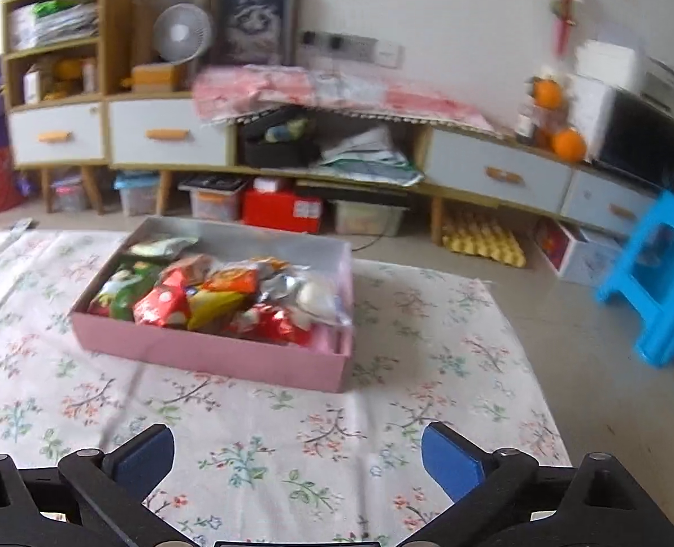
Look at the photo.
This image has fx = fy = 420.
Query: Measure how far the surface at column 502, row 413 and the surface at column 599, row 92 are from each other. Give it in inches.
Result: 44.4 inches.
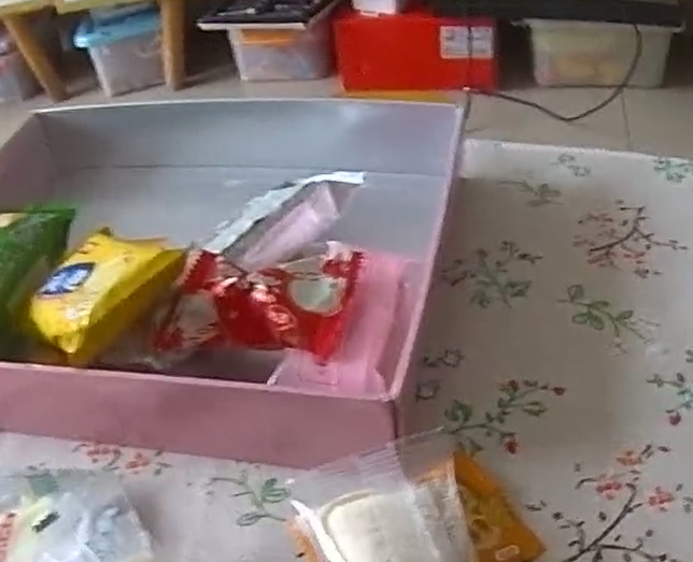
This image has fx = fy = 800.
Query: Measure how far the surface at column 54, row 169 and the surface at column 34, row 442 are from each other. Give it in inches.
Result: 7.8 inches.
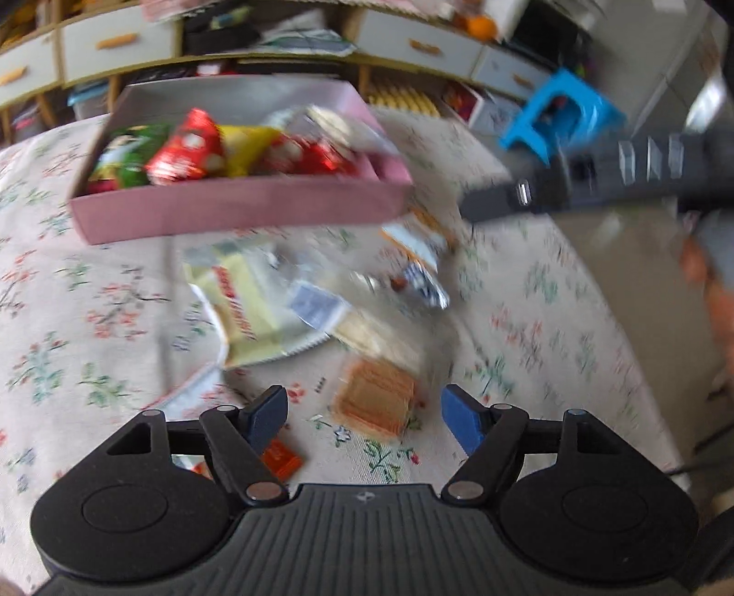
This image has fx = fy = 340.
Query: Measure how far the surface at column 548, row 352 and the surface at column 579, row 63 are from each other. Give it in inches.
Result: 59.3 inches.
